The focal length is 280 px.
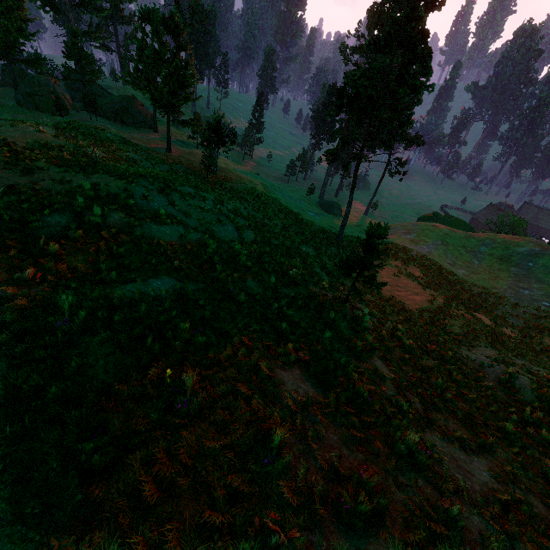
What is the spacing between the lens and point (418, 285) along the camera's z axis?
25453 millimetres

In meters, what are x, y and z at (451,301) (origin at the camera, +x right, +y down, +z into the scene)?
(15.61, 2.32, 24.31)

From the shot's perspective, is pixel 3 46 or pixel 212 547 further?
pixel 3 46

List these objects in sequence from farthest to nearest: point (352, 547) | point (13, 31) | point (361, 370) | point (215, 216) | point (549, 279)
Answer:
point (13, 31)
point (549, 279)
point (215, 216)
point (361, 370)
point (352, 547)

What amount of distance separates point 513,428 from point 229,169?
39.8 meters

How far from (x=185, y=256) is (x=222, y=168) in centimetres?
3249

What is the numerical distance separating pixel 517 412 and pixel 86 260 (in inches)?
562

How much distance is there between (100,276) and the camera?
6.34m

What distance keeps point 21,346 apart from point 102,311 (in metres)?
1.22

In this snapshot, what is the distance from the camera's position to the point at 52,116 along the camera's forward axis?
131 ft

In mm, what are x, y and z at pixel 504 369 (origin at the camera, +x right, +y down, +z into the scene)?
(9920, 4061, 11867)

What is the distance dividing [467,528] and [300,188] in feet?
239

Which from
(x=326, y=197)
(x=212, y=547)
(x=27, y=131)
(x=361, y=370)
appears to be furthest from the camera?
(x=326, y=197)

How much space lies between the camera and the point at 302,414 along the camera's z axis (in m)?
4.85

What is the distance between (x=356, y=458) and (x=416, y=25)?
3257cm

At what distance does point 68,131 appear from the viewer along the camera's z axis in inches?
871

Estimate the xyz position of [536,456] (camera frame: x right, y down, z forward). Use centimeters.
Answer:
(675, 469, 709)

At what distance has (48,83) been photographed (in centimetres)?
4009

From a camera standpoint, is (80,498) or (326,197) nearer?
(80,498)

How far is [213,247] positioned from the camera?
37.0ft

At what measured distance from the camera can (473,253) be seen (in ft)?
134

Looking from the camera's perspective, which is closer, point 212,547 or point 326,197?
point 212,547

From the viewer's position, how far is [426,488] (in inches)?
175
